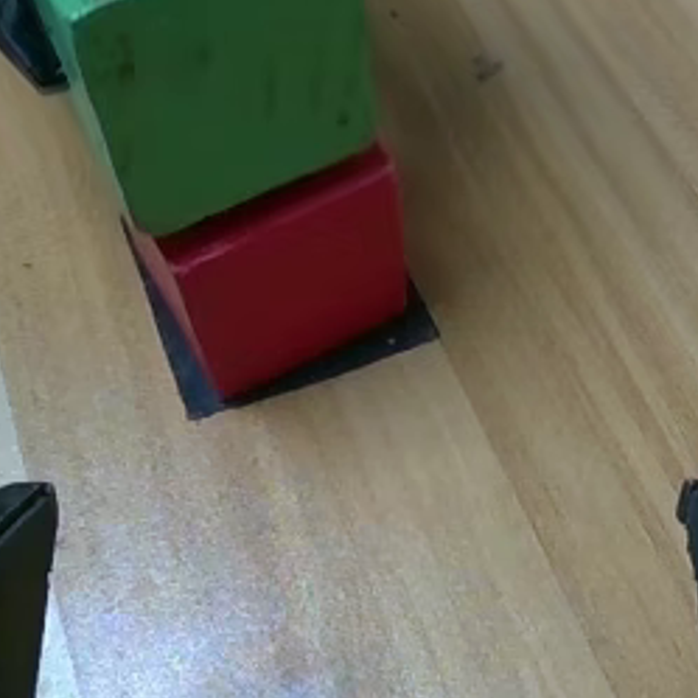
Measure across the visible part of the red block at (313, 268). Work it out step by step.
Physical size ≈ 4.1 cm
Endpoints: (176, 315), (402, 239)
Size in the image = √((402 - 176)² + (315 - 239)²) = 238 px
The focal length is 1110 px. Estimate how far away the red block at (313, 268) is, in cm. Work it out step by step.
Distance from the camera = focal length · physical size / size in the image = 1110 · 4.1 / 238 = 19.1 cm
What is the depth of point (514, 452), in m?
0.191
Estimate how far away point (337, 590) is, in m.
0.184
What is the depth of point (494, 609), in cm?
17.8
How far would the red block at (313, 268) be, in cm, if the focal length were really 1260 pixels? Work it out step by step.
Distance from the camera = focal length · physical size / size in the image = 1260 · 4.1 / 238 = 21.7 cm
